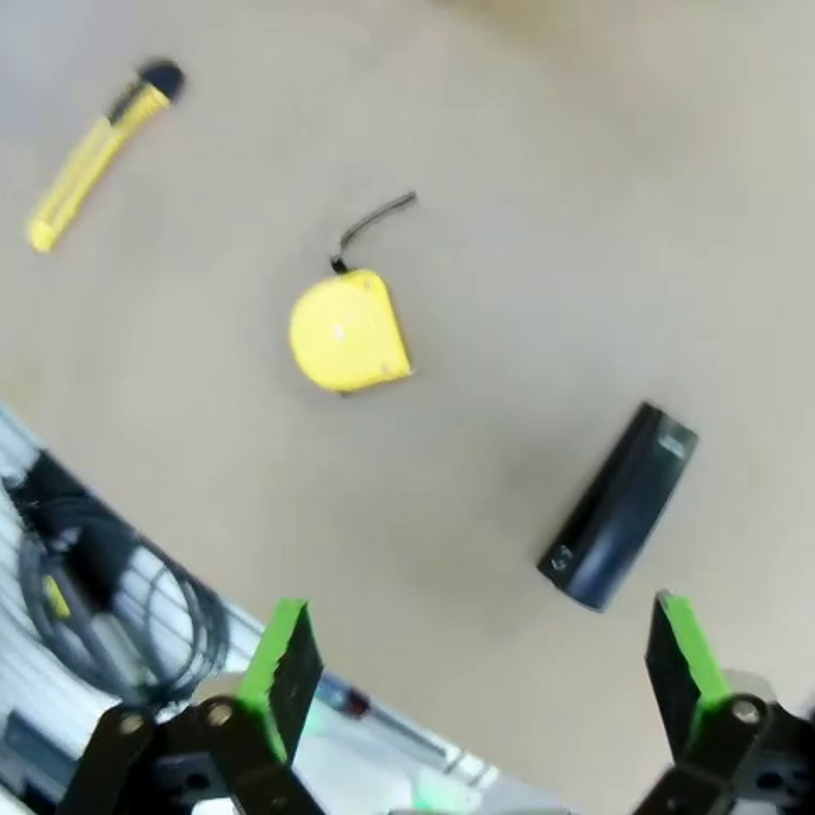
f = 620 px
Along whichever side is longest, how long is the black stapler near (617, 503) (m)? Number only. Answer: 0.11
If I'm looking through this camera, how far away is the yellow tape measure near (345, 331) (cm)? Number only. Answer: 32
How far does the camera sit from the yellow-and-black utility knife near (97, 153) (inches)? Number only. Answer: 12
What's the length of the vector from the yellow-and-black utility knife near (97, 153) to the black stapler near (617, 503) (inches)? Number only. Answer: 15
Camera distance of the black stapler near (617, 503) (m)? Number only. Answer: 0.32
